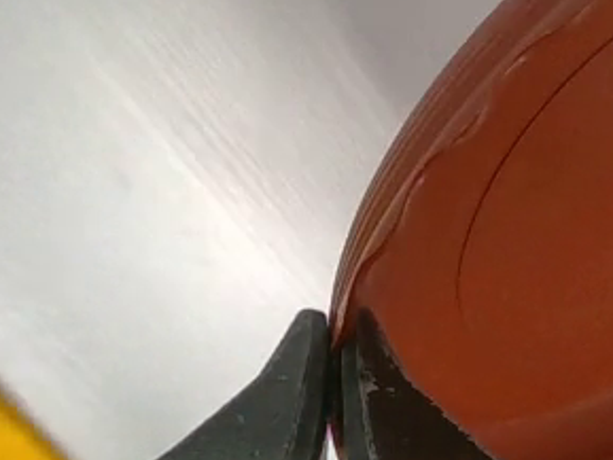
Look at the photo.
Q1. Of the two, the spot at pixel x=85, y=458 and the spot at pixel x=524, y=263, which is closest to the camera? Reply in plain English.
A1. The spot at pixel x=524, y=263 is closer.

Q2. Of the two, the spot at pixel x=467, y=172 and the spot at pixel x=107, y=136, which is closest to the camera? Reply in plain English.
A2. The spot at pixel x=467, y=172 is closer.

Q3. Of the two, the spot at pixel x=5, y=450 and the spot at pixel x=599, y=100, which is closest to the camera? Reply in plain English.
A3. The spot at pixel x=599, y=100 is closer.

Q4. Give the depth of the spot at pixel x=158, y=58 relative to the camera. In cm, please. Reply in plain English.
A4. Somewhere near 25.9 centimetres.

